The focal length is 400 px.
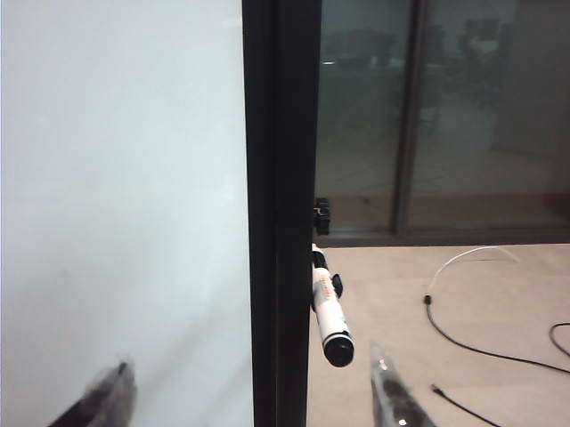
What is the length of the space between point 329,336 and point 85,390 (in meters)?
0.18

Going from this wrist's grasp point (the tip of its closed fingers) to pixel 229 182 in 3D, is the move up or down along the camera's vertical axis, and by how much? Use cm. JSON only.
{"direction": "up", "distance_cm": 5.3}

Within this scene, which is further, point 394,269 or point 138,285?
point 394,269

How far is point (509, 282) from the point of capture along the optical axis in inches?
70.45

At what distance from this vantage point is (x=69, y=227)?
0.23 m

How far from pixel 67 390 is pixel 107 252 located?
11.1 centimetres

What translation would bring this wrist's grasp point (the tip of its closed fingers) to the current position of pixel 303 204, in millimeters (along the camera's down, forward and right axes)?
(-41, 118, 16)

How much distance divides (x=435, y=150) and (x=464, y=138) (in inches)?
5.53

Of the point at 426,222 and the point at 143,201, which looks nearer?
the point at 143,201

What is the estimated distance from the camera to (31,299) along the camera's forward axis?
0.24 m

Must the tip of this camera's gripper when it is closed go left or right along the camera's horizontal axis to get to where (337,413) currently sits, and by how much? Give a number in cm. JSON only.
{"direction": "right", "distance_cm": 14.2}

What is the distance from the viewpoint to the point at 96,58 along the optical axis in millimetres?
194

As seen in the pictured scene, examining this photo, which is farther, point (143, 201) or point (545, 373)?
point (545, 373)

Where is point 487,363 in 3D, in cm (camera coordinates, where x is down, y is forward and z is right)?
(49.2, 132.3, 64.2)

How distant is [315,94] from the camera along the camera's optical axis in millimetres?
191

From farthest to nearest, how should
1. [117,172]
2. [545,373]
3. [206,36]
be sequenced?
[545,373], [117,172], [206,36]

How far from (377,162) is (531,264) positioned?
884 millimetres

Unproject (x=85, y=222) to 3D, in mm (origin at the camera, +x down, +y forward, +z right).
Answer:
(6, 226, -113)

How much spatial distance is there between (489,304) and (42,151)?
1.74m

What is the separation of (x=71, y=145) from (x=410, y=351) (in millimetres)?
1365

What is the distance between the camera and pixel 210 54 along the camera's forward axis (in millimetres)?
196

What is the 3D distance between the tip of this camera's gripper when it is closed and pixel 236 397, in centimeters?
20.8

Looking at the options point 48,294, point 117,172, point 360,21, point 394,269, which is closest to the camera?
point 117,172

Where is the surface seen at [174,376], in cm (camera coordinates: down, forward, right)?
(11.0, 27.1, -7.7)

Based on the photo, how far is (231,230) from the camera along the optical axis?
0.23 meters

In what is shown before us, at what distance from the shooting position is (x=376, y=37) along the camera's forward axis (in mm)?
1691

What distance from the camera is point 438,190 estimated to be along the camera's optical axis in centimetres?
197.3
